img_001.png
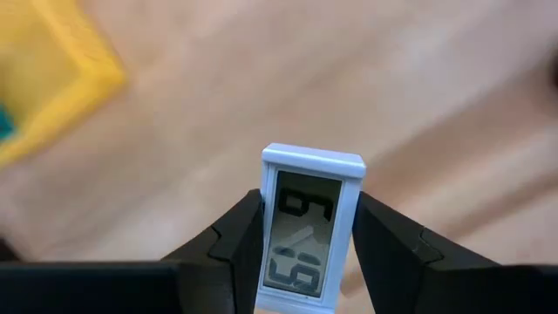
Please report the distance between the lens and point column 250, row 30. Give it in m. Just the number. 0.184
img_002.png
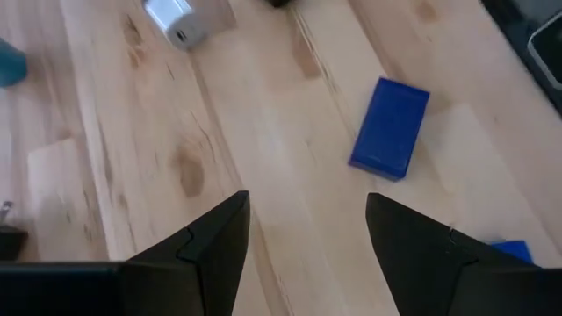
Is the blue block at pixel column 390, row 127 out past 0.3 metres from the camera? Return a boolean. False
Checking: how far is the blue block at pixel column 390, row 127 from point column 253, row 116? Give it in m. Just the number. 0.092
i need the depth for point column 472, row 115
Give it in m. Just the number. 0.192
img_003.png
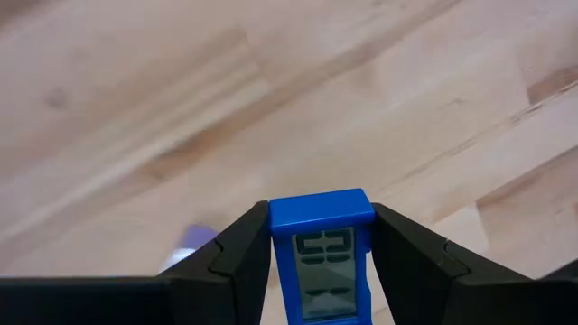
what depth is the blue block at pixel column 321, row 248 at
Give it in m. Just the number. 0.096
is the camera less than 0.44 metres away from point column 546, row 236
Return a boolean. True
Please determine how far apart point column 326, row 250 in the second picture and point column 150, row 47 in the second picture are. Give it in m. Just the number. 0.199
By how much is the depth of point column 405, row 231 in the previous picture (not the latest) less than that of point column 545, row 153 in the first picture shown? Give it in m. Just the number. 0.110
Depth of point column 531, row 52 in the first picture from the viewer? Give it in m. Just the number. 0.176
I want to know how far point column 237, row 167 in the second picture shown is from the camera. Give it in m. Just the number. 0.193
